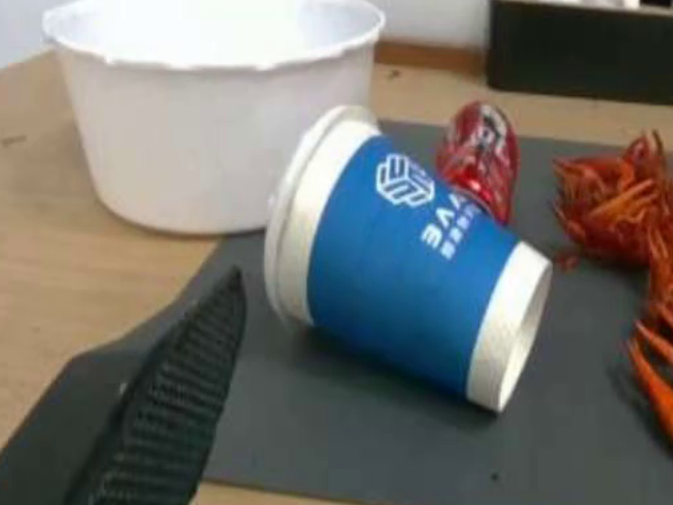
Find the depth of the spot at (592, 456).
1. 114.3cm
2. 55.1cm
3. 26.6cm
3
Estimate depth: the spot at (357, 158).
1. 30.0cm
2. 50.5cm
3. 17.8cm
1
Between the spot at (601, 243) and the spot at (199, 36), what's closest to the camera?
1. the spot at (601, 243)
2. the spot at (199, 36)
1
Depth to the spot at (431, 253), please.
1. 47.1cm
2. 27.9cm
2
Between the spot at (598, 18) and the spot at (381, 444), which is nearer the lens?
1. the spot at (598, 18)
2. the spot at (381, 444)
2
